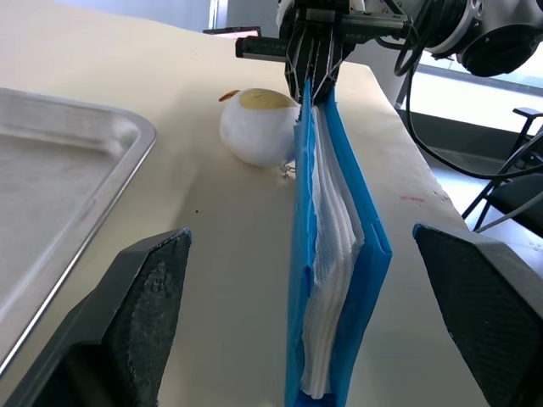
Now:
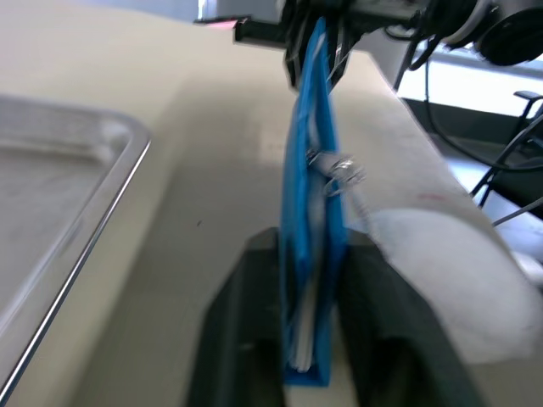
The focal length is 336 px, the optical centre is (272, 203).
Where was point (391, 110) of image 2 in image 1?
[382, 119]
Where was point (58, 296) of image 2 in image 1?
[74, 257]
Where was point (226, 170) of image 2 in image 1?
[223, 166]
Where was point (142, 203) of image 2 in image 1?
[146, 192]
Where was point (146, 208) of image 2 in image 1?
[150, 196]
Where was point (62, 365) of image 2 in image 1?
hidden
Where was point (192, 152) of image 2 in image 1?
[193, 150]
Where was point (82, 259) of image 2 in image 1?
[95, 231]
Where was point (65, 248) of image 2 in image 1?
[81, 221]
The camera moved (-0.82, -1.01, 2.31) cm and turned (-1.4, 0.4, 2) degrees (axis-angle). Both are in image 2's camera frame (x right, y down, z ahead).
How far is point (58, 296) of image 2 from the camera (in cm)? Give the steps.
In image 1: (74, 257)
Lens distortion: small
With the camera's turn undone = (74, 257) rotated by (1.4, -0.4, -2) degrees = (73, 256)
Shift in y = 256 - 296 = -40 px
Pixels from centre = 256 - 203 = 53 px
Depth = (focal length * move down - pixels from centre * move ahead) / shift = (336 * (-1.01) - 53 * 2.31) / (-40) = (-339.36 - 122.43) / (-40) = -461.79 / (-40) = 11.5 cm
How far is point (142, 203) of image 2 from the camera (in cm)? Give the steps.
In image 1: (146, 192)
Lens distortion: small
With the camera's turn undone = (146, 192) rotated by (1.4, -0.4, -2) degrees = (143, 188)
Shift in y = 188 - 203 = -15 px
Pixels from centre = 188 - 203 = -15 px
Depth = (focal length * move down - pixels from centre * move ahead) / shift = (336 * (-1.01) - (-15) * 2.31) / (-15) = (-339.36 - (-34.65)) / (-15) = -304.71 / (-15) = 20.3 cm
